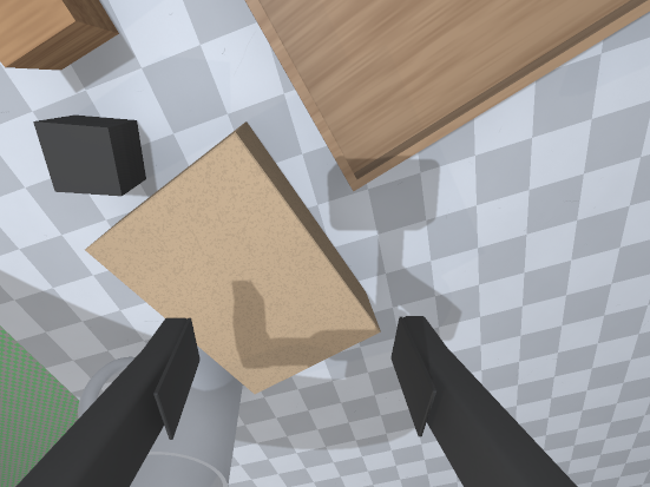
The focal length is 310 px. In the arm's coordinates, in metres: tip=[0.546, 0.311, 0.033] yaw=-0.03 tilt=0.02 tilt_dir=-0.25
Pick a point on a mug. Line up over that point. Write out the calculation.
Mug: at (191, 440)
Where the gripper would land: (292, 258)
Error right in the picture ≈ -0.068 m
Error up in the picture ≈ -0.111 m
Picture right, in the arm's axes = (cos(yaw), sin(yaw)) = (cos(-0.03), sin(-0.03)) = (1.000, -0.030)
Picture up, in the arm's axes = (-sin(yaw), cos(yaw)) = (0.030, 1.000)
Move = error right × picture right + error up × picture up = -0.068 × (1.000, -0.030) + (-0.111) × (0.030, 1.000) = (-0.071, -0.109) m
Goal = tip + move = (0.546, 0.311) + (-0.071, -0.109) = (0.475, 0.202) m
Distance to move = √((-0.071)² + (-0.109)²) = 0.130 m
Lined up to begin with (within 0.02 m)? 0.130 ≥ 0.02, so no
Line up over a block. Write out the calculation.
Block: at (92, 153)
Where the gripper would land: (292, 258)
Error right in the picture ≈ -0.105 m
Error up in the picture ≈ 0.058 m
Picture right, in the arm's axes = (cos(yaw), sin(yaw)) = (cos(-0.03), sin(-0.03)) = (1.000, -0.030)
Picture up, in the arm's axes = (-sin(yaw), cos(yaw)) = (0.030, 1.000)
Move = error right × picture right + error up × picture up = -0.105 × (1.000, -0.030) + 0.058 × (0.030, 1.000) = (-0.103, 0.061) m
Goal = tip + move = (0.546, 0.311) + (-0.103, 0.061) = (0.443, 0.372) m
Distance to move = √((-0.103)² + 0.061²) = 0.120 m
Lined up to begin with (within 0.02 m)? 0.120 ≥ 0.02, so no
